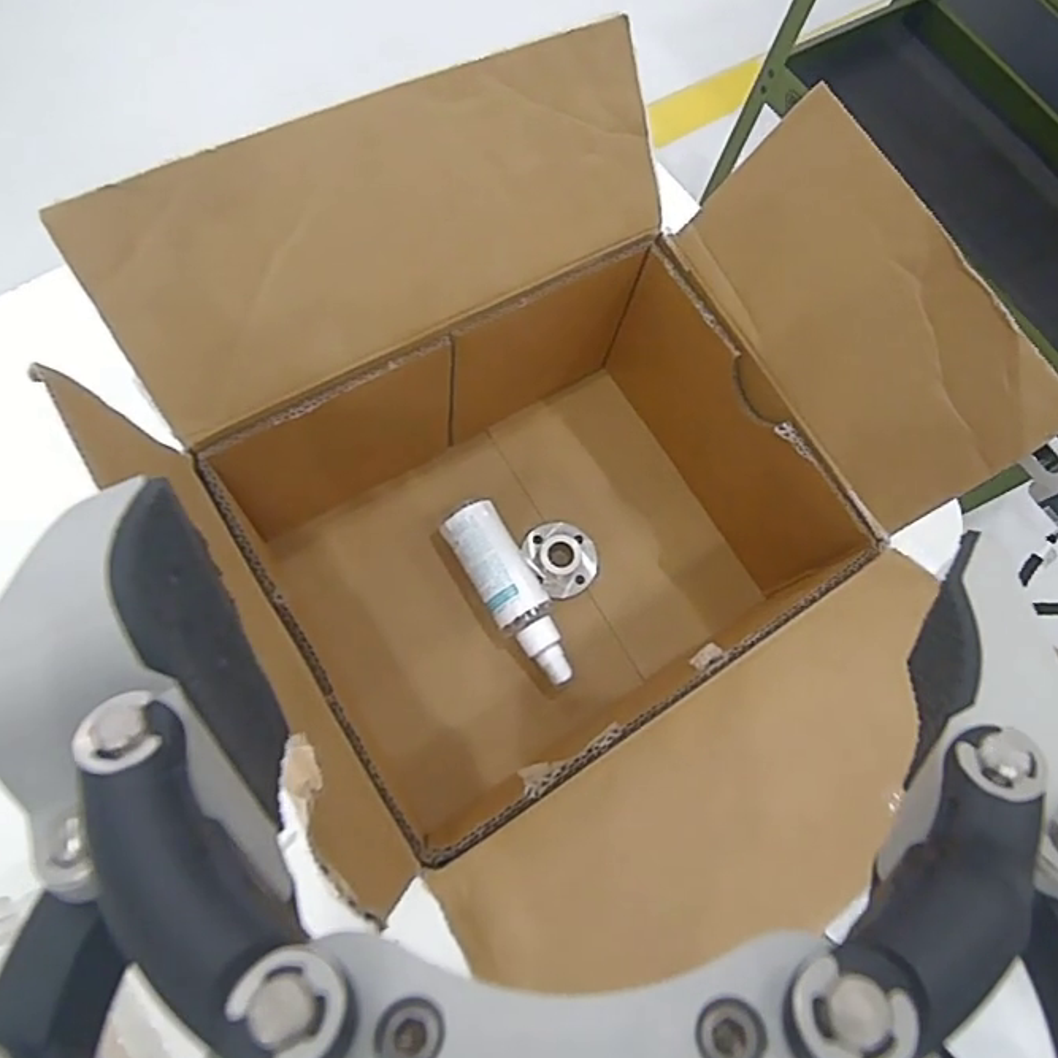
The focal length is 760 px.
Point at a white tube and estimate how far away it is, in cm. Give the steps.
Location: (476, 532)
Edges: (460, 507), (565, 683)
Span in pixels = sqrt((565 - 460)^2 + (683 - 507)^2) = 205 px
Actual span ≈ 13.5 cm
Distance = focal length * actual span / span in pixels = 760 * 13.5 / 205 = 50.0 cm
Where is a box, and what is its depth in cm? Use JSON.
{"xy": [398, 305], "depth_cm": 40.5}
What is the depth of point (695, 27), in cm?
166.8
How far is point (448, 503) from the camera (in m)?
0.552
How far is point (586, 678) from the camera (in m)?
0.529
